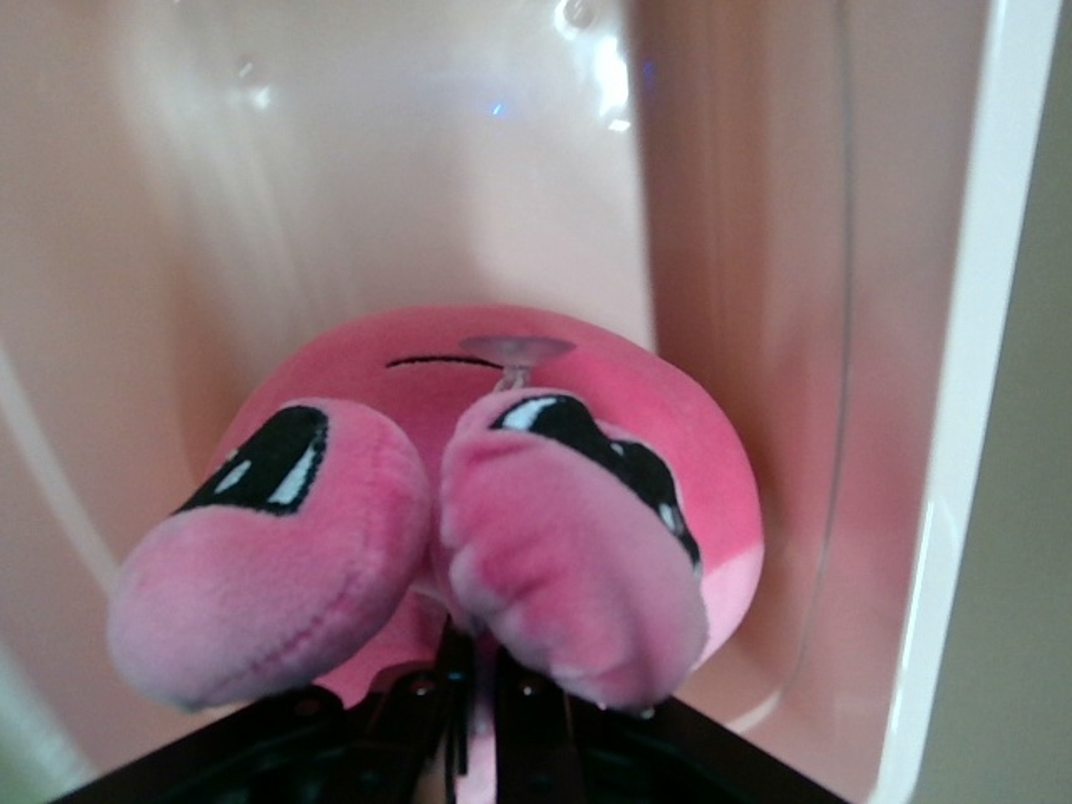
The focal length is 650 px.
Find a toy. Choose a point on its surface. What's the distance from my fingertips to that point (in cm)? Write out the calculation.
Where the fingertips would meet: at (497, 640), depth ≈ 16.4 cm
Toy: at (572, 511), depth ≈ 9.5 cm
Forward = object depth − fingertip depth = 9.5 − 16.4 = -6.9 cm
Right of the fingertips ≈ 1.5 cm
Down from the fingertips ≈ -4.4 cm
Straight-line distance = √(forward² + right² + down²) = √((-6.9)² + 1.5² + (-4.4)²) = 8.3 cm
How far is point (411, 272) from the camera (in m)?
0.245
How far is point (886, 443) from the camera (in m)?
0.174
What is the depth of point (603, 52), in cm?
22.2
